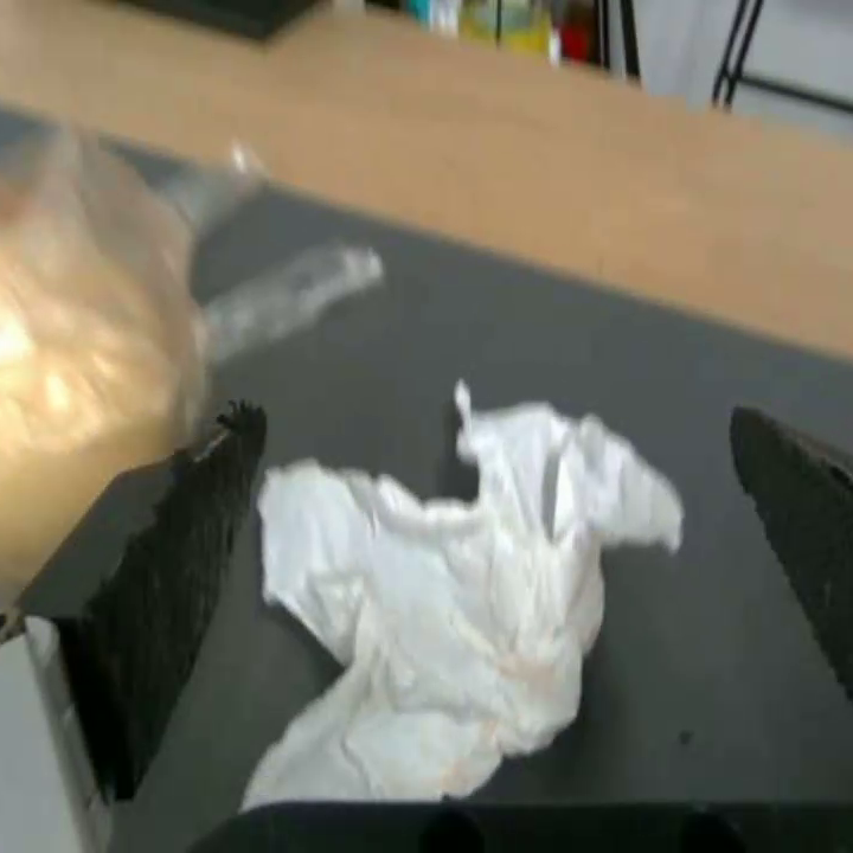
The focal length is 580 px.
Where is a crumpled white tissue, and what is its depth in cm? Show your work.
Pixel: (460, 616)
Opposite edges: (262, 591), (603, 609)
Apparent size = sqrt((603 - 262)^2 + (609 - 591)^2) = 341 px
Actual size ≈ 8.8 cm
Distance from the camera = focal length * actual size / apparent size = 580 * 8.8 / 341 = 15.0 cm
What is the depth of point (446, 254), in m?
0.27
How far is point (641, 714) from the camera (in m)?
0.15
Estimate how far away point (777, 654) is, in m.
0.17
